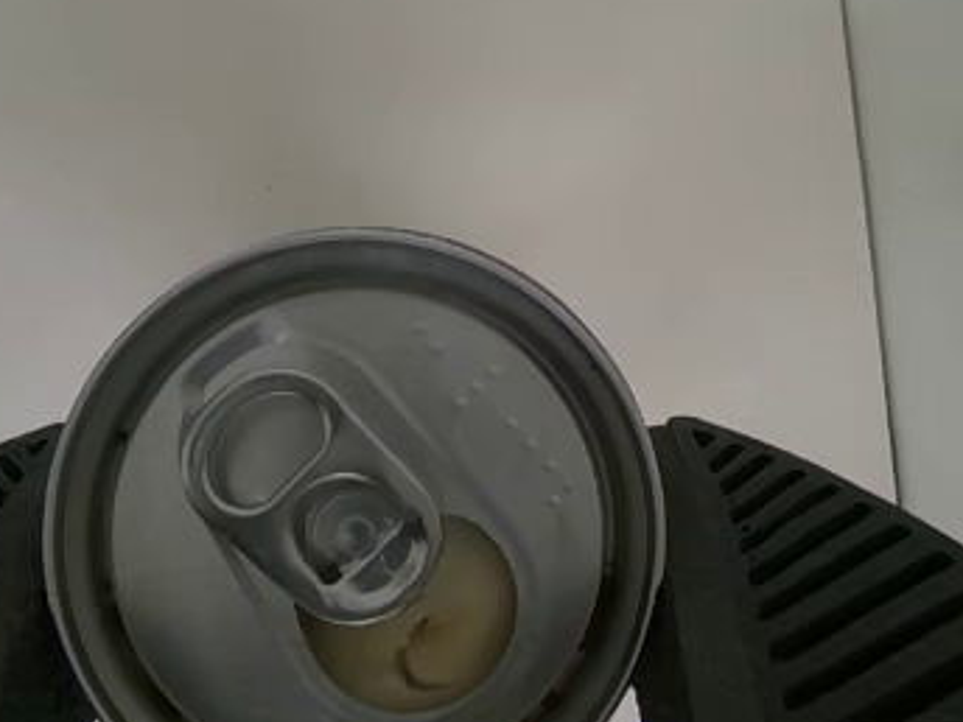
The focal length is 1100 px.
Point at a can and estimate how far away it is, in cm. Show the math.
Pixel: (354, 496)
Endpoints: (46, 540), (662, 540)
Apparent span = 662 − 46 = 616 px
Real span ≈ 5.4 cm
Depth = focal length × real span ÷ apparent span = 1100 × 5.4 ÷ 616 = 9.6 cm
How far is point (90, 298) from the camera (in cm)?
25.1
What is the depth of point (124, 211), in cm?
25.3
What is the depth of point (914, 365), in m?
0.262
